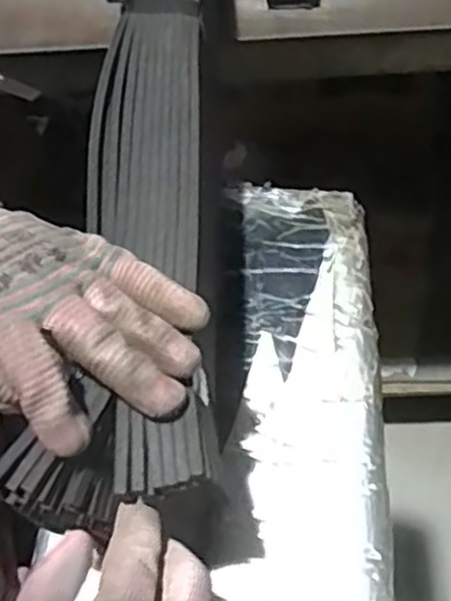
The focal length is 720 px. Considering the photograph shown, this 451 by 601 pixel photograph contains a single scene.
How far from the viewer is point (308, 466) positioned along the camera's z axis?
1.417 ft

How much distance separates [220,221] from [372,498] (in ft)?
0.743

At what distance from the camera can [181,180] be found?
41.3cm

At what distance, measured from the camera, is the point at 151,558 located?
12.08 inches

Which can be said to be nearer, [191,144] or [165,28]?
[191,144]

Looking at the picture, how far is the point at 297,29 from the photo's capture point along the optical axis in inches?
25.08

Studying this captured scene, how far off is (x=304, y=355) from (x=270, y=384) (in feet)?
0.095

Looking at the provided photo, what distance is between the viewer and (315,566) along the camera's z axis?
39.8 centimetres

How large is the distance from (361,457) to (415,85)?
1026 mm

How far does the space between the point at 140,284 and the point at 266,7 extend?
0.412 meters

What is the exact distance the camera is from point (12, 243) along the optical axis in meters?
0.344

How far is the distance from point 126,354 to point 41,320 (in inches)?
1.57

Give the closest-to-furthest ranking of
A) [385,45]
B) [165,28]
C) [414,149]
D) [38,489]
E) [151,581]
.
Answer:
1. [151,581]
2. [38,489]
3. [165,28]
4. [385,45]
5. [414,149]

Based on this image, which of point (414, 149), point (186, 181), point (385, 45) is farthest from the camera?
point (414, 149)

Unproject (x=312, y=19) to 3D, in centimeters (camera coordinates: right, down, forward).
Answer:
(8.0, -25.8, 63.7)

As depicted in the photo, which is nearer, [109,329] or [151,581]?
[151,581]

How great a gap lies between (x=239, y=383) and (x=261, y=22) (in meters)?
0.351

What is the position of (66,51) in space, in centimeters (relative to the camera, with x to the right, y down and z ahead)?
(-14.1, -22.6, 65.7)

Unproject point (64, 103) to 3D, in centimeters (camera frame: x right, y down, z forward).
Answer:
(-32.2, -40.6, 149.6)

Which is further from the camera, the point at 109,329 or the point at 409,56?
the point at 409,56

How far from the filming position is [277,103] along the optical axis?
53.88 inches

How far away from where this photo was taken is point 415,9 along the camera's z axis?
24.89 inches

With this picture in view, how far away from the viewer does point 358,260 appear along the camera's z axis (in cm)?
50.5
